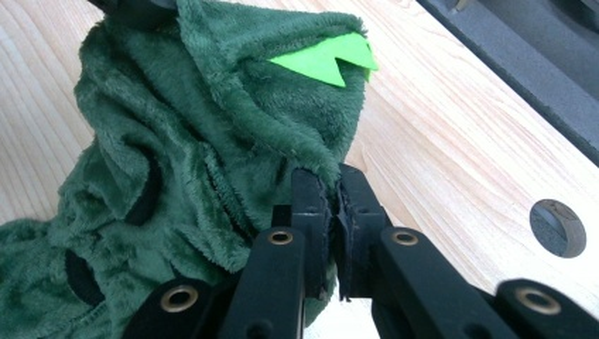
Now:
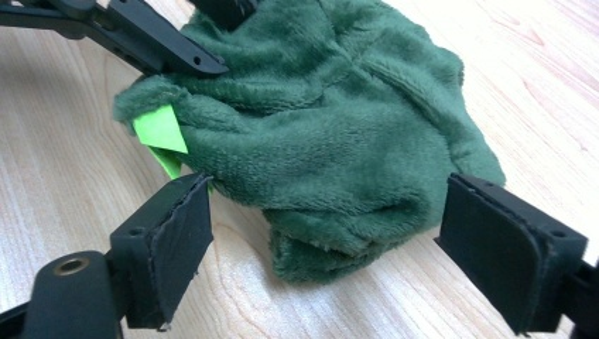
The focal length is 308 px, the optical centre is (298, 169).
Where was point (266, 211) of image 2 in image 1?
moved
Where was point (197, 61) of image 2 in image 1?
moved
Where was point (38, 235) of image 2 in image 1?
out of view
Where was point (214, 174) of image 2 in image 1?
moved
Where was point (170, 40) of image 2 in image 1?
moved
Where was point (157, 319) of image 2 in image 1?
on the gripper
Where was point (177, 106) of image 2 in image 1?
moved
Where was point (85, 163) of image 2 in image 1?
out of view
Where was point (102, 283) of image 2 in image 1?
on the gripper
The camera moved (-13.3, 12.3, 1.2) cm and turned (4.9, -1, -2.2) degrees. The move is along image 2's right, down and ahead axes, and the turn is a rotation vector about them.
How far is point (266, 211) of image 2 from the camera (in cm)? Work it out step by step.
Same point in image 1: it moved, so can't triangulate
Depth by eye ≈ 11.5 cm
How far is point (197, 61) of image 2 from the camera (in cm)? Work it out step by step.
Same point in image 1: it moved, so can't triangulate
Depth by eye ≈ 11.2 cm
